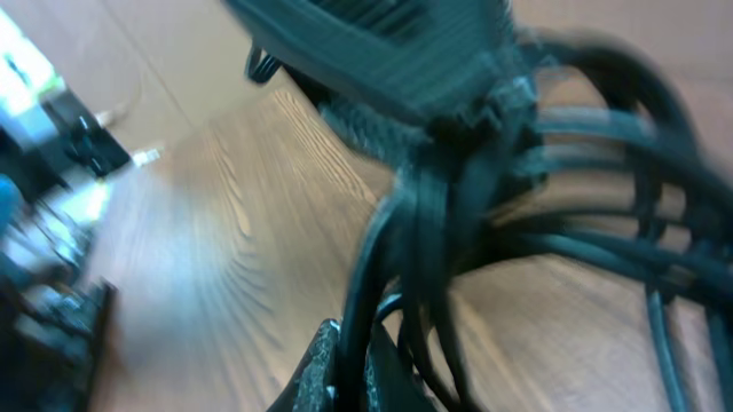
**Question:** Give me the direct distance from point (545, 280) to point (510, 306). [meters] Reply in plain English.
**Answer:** The segment joining point (545, 280) and point (510, 306) has a length of 0.038 m.

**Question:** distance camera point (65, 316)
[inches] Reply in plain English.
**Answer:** Seen from the camera, point (65, 316) lies at a depth of 17.2 in.

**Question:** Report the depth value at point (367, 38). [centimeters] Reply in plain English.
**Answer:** From where the picture was taken, point (367, 38) is about 6.6 cm away.

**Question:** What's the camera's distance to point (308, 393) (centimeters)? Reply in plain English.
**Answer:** From the lens, point (308, 393) is about 6.0 cm away.

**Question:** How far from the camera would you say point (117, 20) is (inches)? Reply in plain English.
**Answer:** In this image, the depth of point (117, 20) is roughly 26.5 in.

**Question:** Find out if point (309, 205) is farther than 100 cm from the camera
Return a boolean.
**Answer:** False

